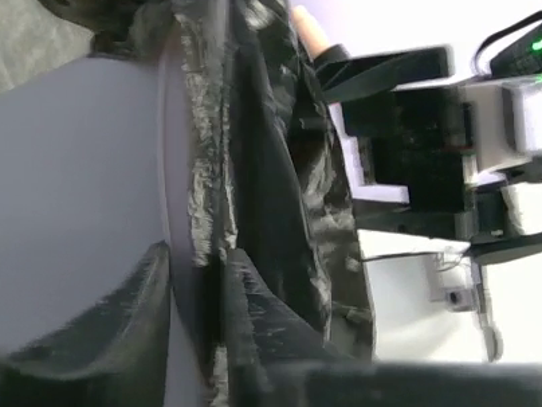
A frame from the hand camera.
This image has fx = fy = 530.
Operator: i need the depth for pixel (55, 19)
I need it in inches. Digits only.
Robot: 21.0
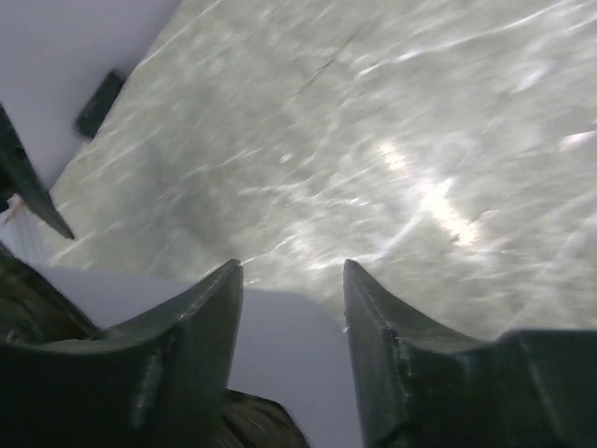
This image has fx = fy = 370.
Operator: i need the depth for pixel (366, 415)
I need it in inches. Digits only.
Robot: 4.2
